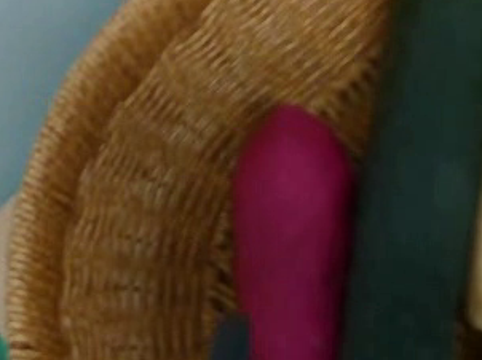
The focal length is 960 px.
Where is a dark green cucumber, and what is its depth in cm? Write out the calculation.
Position in the image: (454, 0)
Edges: (365, 163), (480, 181)
Size in pixels = sqrt((480 - 365)^2 + (181 - 163)^2) = 116 px
Actual size ≈ 3.8 cm
Distance = focal length * actual size / size in pixels = 960 * 3.8 / 116 = 31.4 cm
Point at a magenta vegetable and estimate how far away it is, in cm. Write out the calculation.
Position in the image: (294, 169)
Edges: (235, 269), (345, 277)
Size in pixels = sqrt((345 - 235)^2 + (277 - 269)^2) = 110 px
Actual size ≈ 3.9 cm
Distance = focal length * actual size / size in pixels = 960 * 3.9 / 110 = 34.0 cm
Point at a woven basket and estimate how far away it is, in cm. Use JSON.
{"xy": [265, 13], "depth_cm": 35.1}
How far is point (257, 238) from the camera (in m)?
0.33
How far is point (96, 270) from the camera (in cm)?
34.2
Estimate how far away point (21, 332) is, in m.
0.30
